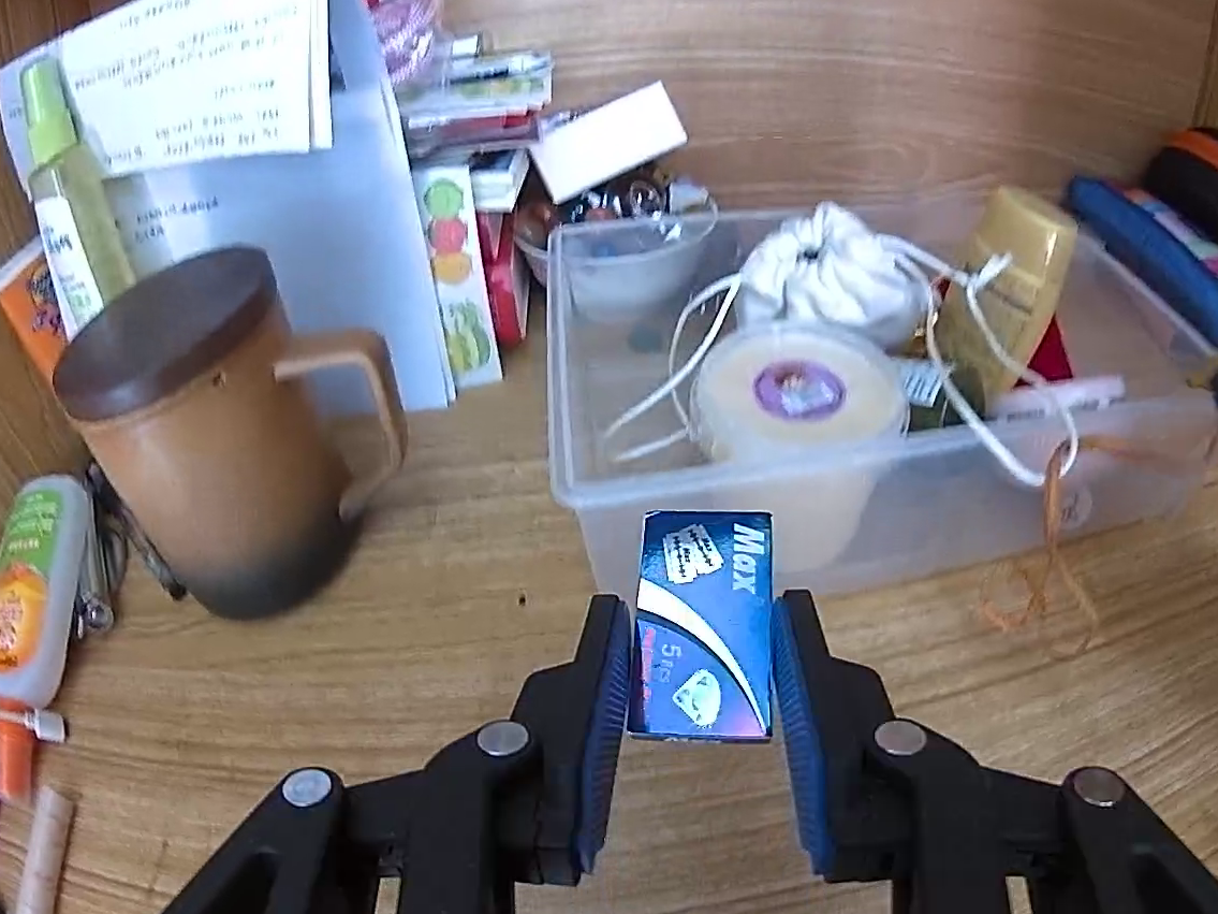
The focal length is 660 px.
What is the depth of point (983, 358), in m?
0.225
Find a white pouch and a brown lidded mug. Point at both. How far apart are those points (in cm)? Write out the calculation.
White pouch: pixel (824, 270), depth ≈ 21.7 cm
Brown lidded mug: pixel (223, 441), depth ≈ 16.0 cm
Difference in the image plane ≈ 19.4 cm
Depth difference = 21.7 - 16.0 = 5.7 cm
Straight-line distance = √(difference in the image plane² + depth difference²) = √(19.4² + 5.7²) = 20.2 cm
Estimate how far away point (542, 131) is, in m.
0.284
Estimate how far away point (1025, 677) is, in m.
0.207
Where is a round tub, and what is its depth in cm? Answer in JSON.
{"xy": [797, 399], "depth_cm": 20.2}
